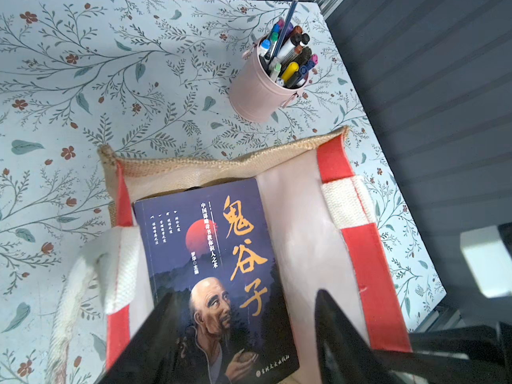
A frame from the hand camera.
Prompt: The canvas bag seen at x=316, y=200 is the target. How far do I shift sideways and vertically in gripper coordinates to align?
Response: right: 0.065 m; down: 0.055 m

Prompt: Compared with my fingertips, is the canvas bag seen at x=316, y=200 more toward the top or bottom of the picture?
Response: top

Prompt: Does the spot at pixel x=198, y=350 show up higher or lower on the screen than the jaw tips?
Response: lower

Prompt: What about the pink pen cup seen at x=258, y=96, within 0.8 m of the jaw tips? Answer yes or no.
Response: yes

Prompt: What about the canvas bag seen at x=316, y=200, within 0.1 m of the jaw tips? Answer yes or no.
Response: no

